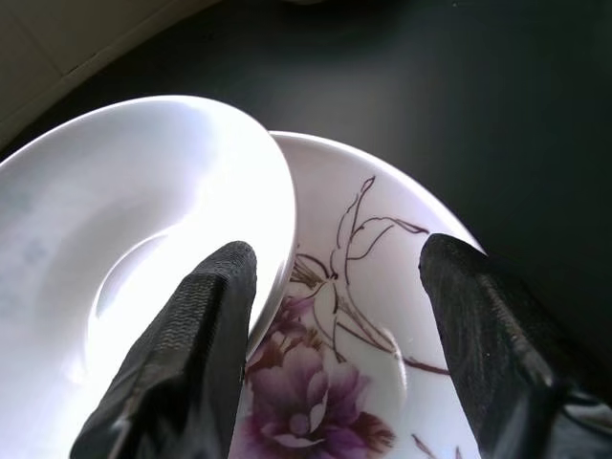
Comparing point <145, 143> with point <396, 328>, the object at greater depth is point <145, 143>.
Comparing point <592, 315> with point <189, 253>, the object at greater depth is point <189, 253>.
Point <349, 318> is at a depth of 5.4 inches.
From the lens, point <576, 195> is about 6.0 inches away.
